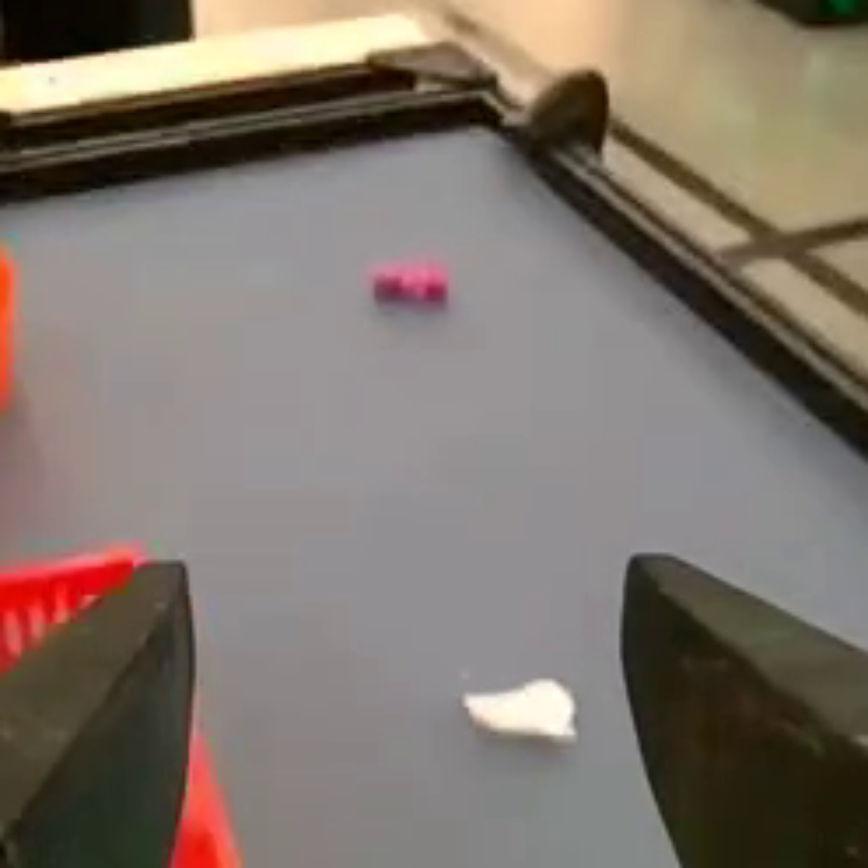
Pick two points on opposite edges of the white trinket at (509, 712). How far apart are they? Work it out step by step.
Physical size ≈ 3.2 cm
Endpoints: (467, 712), (575, 712)
Size in pixels = 575 − 467 = 108 px
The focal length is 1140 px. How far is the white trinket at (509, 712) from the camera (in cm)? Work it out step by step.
Depth = focal length × physical size ÷ size in pixels = 1140 × 3.2 ÷ 108 = 33.8 cm
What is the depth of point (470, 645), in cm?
36.2
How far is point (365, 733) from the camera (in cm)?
33.6
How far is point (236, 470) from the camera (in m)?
0.431
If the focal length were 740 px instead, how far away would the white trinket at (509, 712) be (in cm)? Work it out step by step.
Depth = focal length × physical size ÷ size in pixels = 740 × 3.2 ÷ 108 = 21.9 cm
